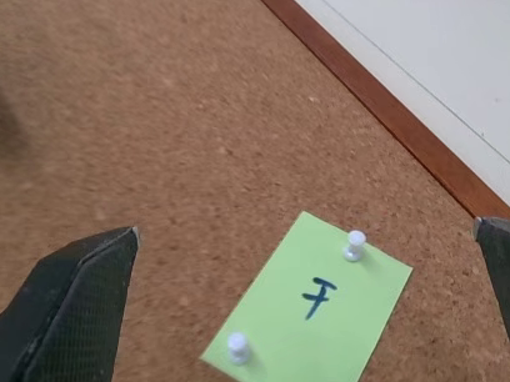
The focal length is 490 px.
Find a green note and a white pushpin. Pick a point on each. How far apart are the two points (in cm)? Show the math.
Green note: at (301, 355), depth: about 17.5 cm
White pushpin: at (355, 250), depth: about 19.6 cm
Difference across the image: about 4.2 cm
Depth difference = 19.6 - 17.5 = 2.1 cm
Distance = sqrt(difference across the image^2 + depth difference^2) = sqrt(4.2^2 + 2.1^2) = 4.7 cm
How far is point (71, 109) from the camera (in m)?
0.238
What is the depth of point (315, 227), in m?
0.207
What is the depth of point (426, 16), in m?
0.323
